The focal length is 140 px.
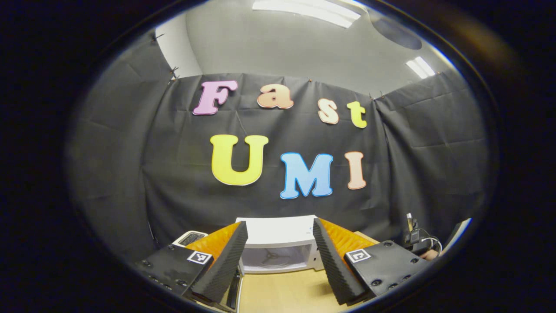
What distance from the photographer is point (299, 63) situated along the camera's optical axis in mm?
1779

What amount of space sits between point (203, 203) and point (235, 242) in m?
0.72

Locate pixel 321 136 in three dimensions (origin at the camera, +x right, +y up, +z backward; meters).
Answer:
(0.299, 0.180, -0.919)

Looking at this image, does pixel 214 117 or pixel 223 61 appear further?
pixel 223 61

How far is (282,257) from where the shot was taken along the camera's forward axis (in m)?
0.56

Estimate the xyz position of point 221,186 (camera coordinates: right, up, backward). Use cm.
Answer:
(-32.6, -17.8, -72.9)

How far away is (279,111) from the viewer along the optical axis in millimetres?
893

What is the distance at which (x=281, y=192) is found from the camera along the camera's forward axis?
0.81m

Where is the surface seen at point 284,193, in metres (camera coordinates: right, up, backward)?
(0.037, -0.235, -0.811)

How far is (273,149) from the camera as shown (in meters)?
0.85

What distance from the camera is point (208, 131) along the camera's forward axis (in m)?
0.78

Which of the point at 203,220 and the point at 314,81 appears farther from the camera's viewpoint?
the point at 314,81

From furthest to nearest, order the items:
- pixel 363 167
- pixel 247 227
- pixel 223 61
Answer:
pixel 223 61 > pixel 363 167 > pixel 247 227

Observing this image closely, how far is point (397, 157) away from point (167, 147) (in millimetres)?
1702

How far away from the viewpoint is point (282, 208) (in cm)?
79.2

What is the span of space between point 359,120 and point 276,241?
1145mm

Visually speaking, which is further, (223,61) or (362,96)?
(223,61)

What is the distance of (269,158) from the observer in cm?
83.4

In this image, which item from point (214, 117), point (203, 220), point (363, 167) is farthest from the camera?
point (363, 167)

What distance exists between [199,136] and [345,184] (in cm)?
104.6

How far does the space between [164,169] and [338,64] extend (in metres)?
2.74

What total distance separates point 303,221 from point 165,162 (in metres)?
0.88

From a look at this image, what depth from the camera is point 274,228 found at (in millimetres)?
531
